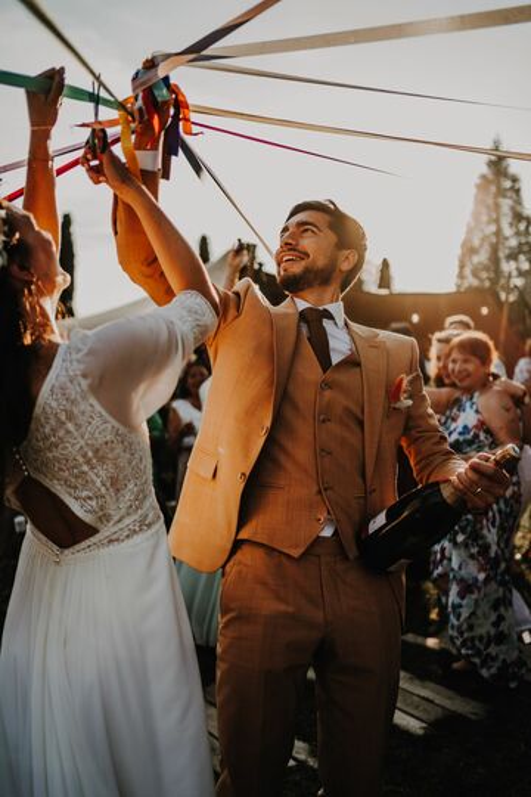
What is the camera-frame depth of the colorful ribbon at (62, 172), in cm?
220.9
